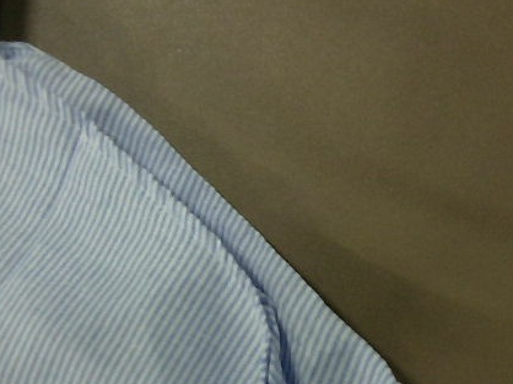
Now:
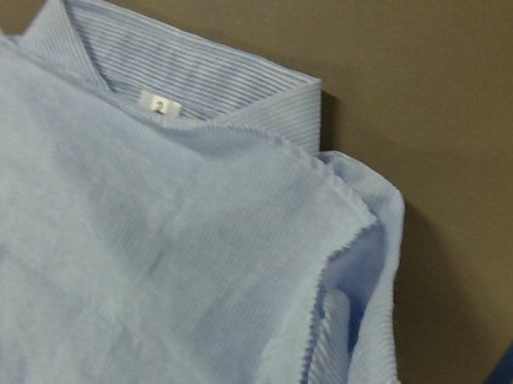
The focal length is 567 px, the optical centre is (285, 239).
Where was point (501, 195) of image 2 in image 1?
out of view
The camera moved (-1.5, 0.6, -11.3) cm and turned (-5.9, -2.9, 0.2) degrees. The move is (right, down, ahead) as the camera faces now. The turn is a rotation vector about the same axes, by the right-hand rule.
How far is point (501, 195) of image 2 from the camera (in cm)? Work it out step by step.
Same point in image 1: out of view, so can't triangulate
Depth ~ 26.5 cm
